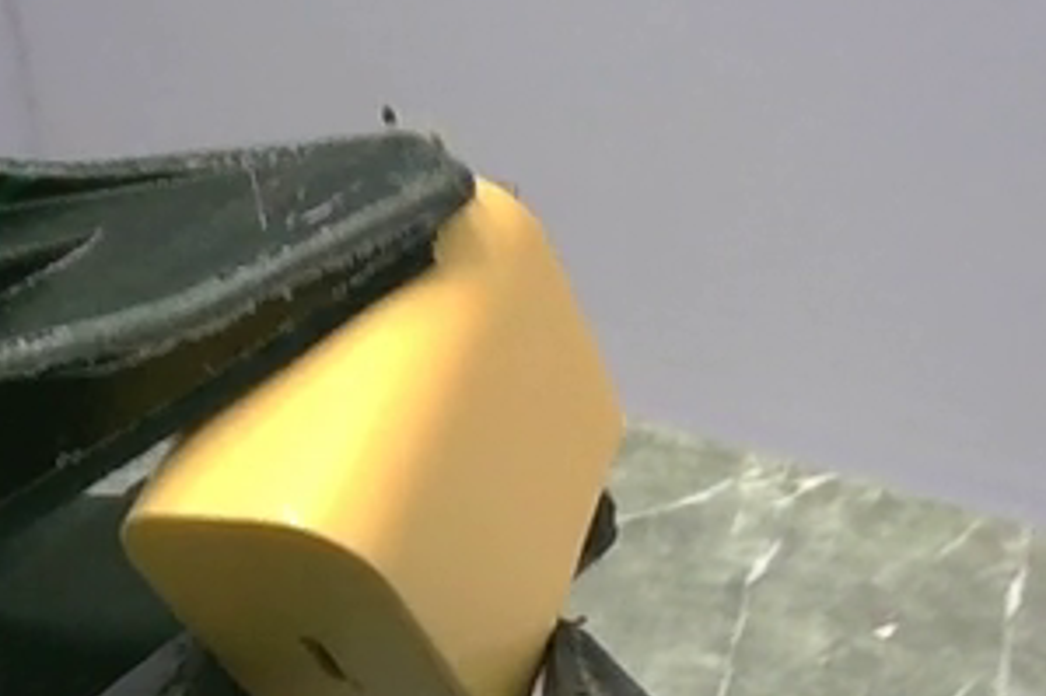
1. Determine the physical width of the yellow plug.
around 48 mm
